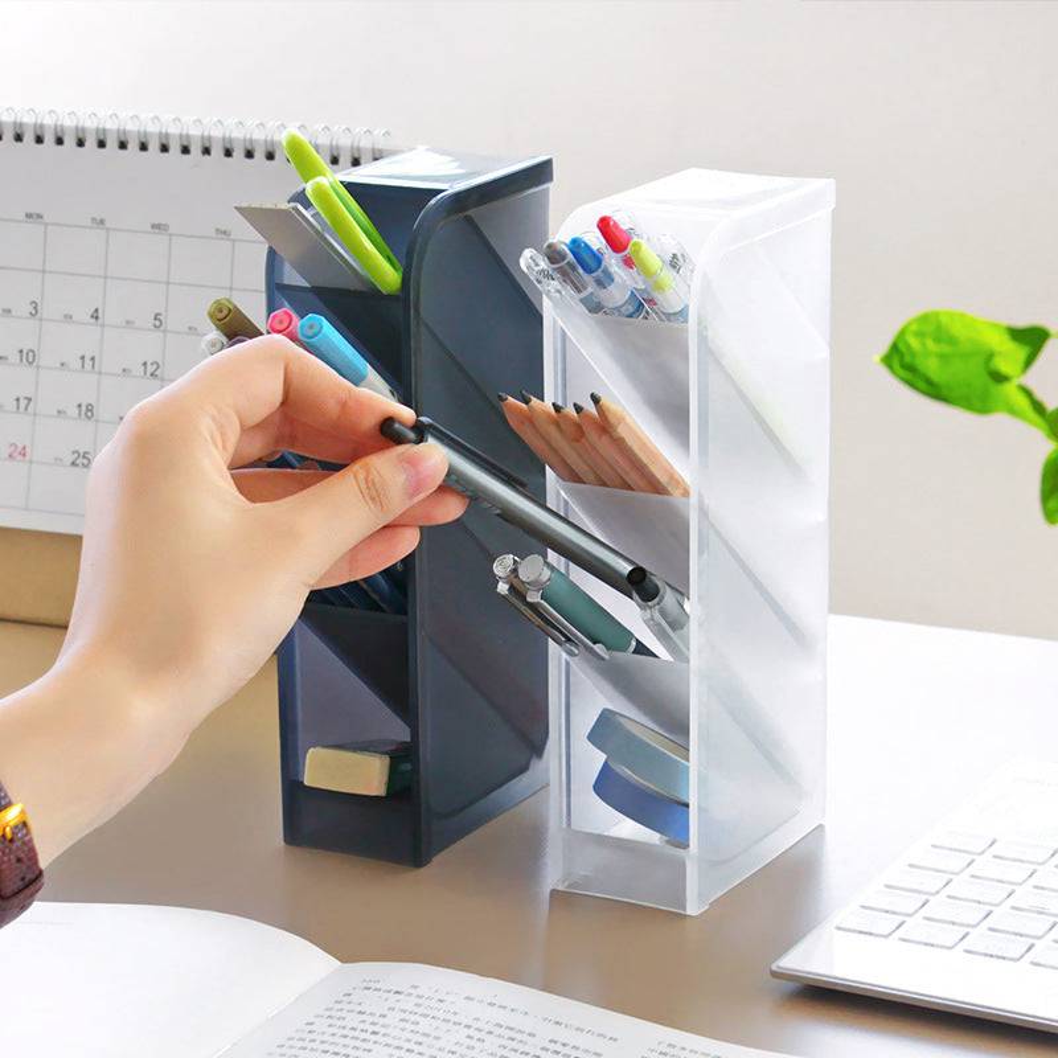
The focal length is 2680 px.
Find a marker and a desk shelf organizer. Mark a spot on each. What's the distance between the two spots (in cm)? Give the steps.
Marker: at (517, 503), depth ≈ 77.5 cm
Desk shelf organizer: at (709, 540), depth ≈ 76.2 cm
Difference across the image ≈ 5.6 cm
Depth difference = 77.5 − 76.2 = 1.3 cm
Straight-line distance = √(difference across the image² + depth difference²) = √(5.6² + 1.3²) = 5.7 cm
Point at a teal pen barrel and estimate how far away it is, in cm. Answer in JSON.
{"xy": [577, 606], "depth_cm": 77.3}
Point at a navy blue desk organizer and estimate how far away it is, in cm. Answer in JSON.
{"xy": [451, 578], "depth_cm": 81.1}
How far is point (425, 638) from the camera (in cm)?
80.0
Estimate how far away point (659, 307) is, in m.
0.76
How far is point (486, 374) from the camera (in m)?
0.82
